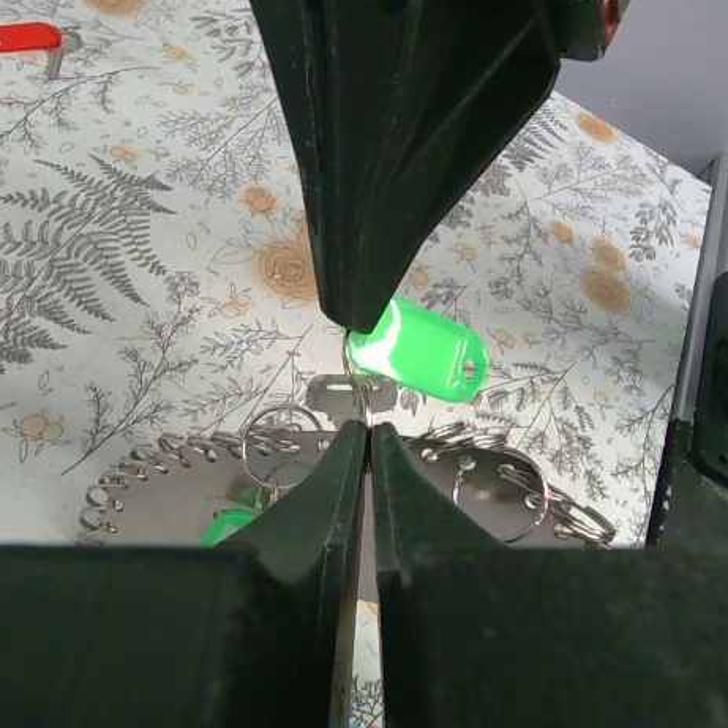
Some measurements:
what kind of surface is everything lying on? it's a white surface printed with ferns, leafy sprigs and orange-brown flowers.
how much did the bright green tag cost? can't tell from the photo
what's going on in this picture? a dark gripper is at a metal ring with a bright green tag, above a grey strip with metal rings along its edge on a floral-patterned surface.
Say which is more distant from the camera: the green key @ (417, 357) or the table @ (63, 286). table
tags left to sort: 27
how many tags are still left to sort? 27 tags
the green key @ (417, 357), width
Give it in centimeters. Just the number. 2.2
